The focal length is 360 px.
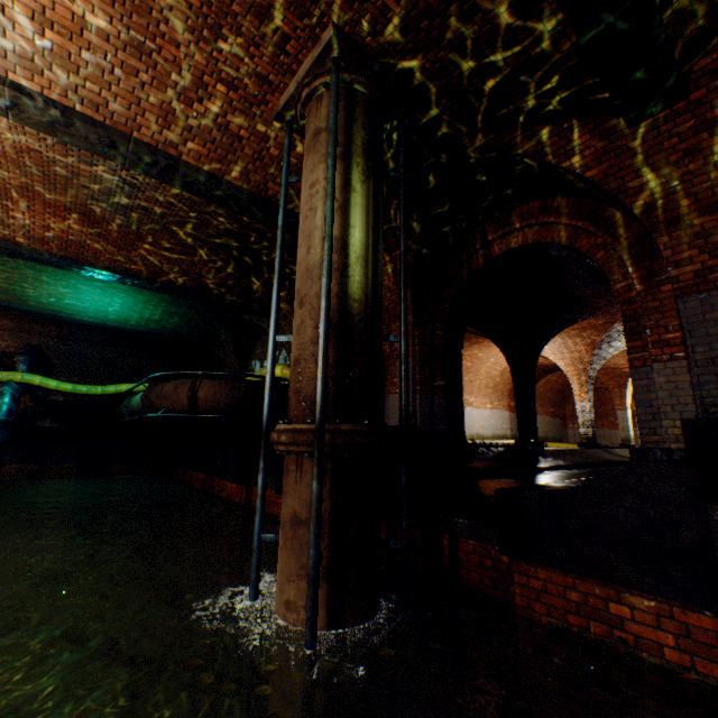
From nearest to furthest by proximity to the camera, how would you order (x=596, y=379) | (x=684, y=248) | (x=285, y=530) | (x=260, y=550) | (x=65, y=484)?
(x=285, y=530) < (x=260, y=550) < (x=684, y=248) < (x=65, y=484) < (x=596, y=379)

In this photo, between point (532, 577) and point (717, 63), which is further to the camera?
point (717, 63)

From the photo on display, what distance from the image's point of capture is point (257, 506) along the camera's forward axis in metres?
3.77

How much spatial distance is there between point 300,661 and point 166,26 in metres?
6.43

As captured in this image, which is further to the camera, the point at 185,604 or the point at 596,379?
the point at 596,379

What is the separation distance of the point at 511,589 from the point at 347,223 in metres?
4.31

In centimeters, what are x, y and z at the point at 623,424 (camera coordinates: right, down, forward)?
(1287, 320, 1748)

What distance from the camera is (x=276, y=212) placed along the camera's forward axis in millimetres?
6340

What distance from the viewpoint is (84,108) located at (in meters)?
4.57

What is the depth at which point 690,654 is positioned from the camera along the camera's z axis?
261 cm

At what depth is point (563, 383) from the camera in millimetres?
23125

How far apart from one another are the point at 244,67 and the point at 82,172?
369 centimetres

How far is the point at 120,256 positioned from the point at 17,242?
6.25 feet

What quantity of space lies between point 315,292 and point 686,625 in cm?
408

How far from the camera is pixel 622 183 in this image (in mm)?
4871

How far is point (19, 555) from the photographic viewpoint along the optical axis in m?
12.4

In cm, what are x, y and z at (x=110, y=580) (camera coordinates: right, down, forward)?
(-907, 809, 1311)

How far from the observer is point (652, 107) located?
13.8ft

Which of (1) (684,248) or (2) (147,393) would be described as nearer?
(1) (684,248)

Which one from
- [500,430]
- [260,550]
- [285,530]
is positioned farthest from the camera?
[500,430]

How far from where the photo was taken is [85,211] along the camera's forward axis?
7.20m

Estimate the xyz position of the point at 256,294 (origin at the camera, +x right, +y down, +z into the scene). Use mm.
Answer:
(-3051, -1918, 10672)

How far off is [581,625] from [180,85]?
23.7 ft
